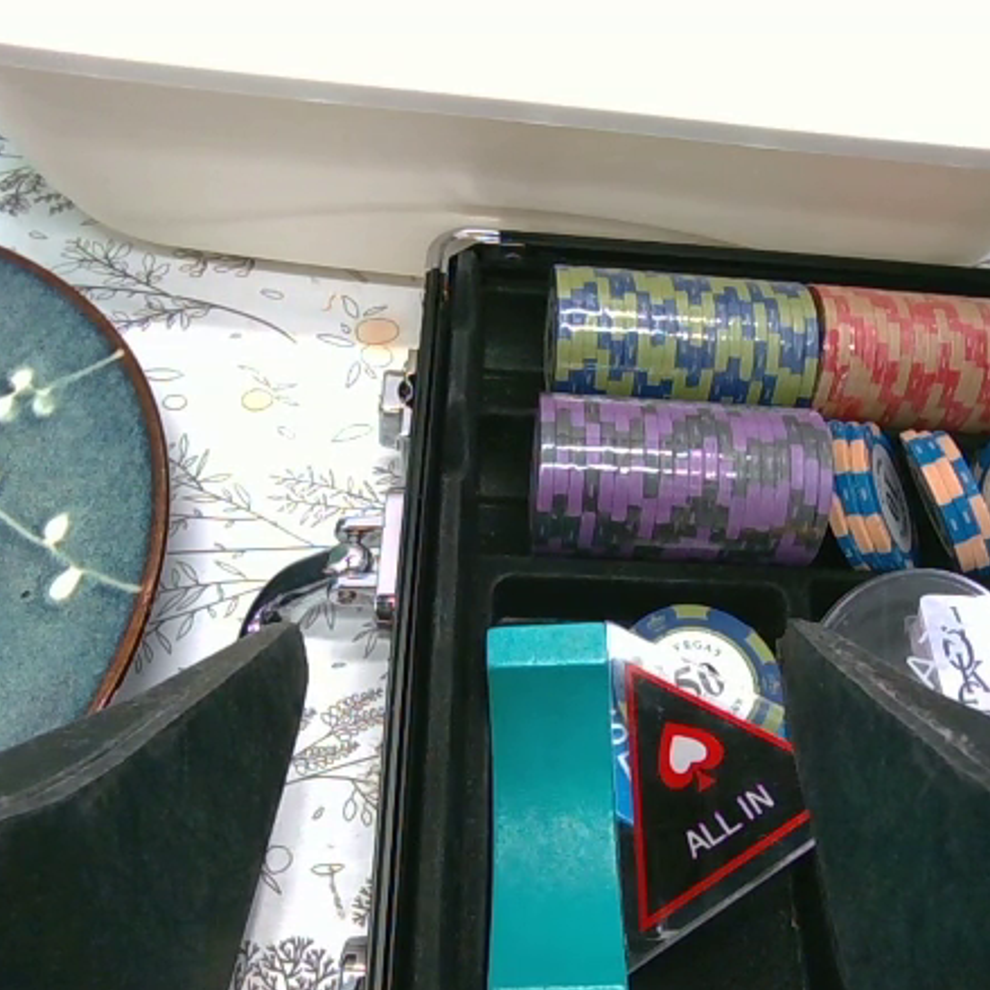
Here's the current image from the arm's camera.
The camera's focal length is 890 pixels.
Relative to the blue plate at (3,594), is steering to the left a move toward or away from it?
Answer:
Toward.
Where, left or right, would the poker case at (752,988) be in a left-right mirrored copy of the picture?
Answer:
Left.
